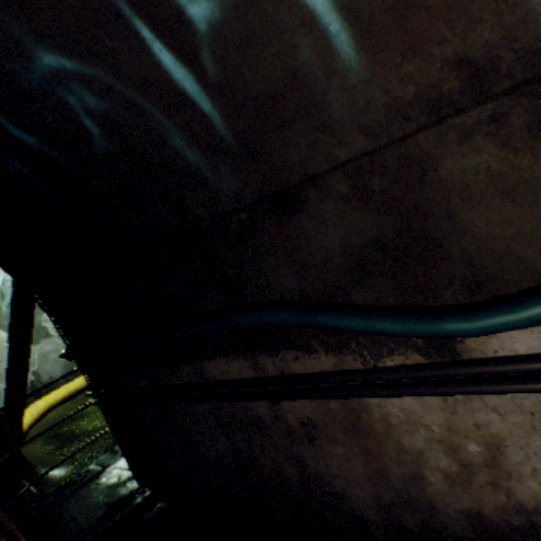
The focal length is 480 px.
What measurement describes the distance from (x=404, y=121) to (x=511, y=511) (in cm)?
202

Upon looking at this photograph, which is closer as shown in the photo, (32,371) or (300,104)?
(300,104)

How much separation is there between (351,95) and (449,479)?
2.04 metres

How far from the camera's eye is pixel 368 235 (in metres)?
2.41

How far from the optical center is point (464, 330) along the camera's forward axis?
2.14m

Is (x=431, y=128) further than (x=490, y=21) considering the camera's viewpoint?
Yes

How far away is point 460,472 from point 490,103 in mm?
1827

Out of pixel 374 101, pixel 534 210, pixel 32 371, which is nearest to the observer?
pixel 534 210

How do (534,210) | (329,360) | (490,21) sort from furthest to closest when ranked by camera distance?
(329,360), (534,210), (490,21)

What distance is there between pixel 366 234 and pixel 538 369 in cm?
96

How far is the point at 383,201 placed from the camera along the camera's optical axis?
230 cm

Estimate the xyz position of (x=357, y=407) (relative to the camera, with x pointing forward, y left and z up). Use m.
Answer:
(2.82, -0.52, -0.83)

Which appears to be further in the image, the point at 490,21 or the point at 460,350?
the point at 460,350

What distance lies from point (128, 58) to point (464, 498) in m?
2.84

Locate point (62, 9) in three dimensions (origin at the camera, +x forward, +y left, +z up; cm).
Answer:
(222, 91, 112)

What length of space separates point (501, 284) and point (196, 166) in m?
1.64

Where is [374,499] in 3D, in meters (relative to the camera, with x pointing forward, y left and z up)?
(2.97, -0.67, -1.48)

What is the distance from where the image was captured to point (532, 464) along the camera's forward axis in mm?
2298

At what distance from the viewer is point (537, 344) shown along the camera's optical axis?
83.9 inches

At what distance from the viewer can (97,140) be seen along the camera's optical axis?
9.40ft

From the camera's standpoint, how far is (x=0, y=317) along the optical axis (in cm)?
1261

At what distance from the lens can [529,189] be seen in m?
1.96

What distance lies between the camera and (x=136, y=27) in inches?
87.9
